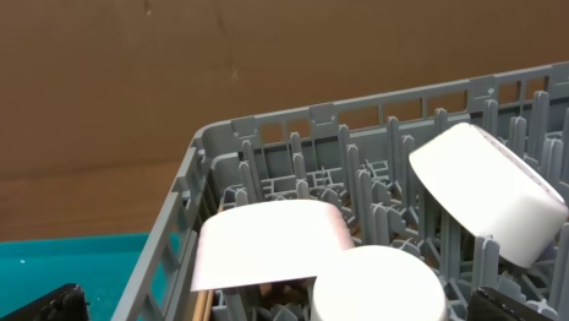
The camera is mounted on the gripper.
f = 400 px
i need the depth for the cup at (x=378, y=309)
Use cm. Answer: roughly 16.3 centimetres
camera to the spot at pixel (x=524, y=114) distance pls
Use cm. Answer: roughly 46.8 centimetres
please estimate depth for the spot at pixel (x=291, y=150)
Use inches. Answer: roughly 19.1 inches
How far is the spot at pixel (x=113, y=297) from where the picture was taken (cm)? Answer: roughly 37.1 centimetres
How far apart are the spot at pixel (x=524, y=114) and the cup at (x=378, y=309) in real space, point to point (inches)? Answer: roughly 16.0 inches
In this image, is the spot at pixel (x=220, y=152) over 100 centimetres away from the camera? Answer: nope
